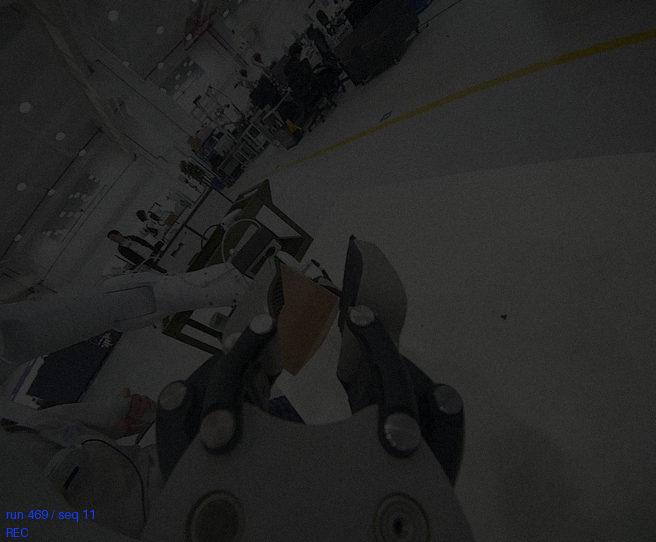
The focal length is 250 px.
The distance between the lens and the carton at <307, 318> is 0.225 m.
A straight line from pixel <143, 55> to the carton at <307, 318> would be 7.690 m long.
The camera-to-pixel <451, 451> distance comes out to 0.057 m.
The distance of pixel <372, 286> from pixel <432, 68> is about 2.898 m.
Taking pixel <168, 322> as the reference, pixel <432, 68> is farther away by 1.321 m.
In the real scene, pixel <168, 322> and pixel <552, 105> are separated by 2.025 m, point to point.
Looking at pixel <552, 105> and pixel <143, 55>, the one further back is pixel <143, 55>.
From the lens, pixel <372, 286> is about 0.098 m away.
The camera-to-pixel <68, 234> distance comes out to 4.966 m.
